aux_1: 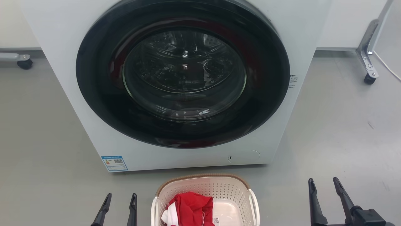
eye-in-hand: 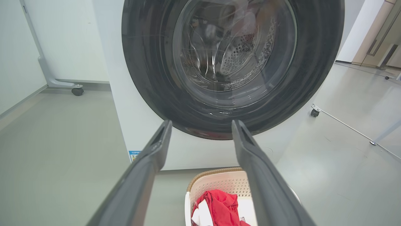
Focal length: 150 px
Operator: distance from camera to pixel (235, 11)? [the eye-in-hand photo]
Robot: 35.4 cm.
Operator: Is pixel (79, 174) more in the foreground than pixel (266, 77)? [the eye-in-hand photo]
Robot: No.
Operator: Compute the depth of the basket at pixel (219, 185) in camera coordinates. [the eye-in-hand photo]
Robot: 50.1 cm.
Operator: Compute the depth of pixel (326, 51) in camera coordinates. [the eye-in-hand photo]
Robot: 36.3 cm.
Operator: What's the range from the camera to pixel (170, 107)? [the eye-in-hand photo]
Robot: 41.3 cm.
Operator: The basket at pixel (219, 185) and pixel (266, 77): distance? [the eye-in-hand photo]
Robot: 36.7 cm.
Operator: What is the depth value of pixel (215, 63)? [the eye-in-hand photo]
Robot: 42.2 cm.
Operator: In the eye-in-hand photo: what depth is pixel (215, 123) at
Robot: 46.0 cm.
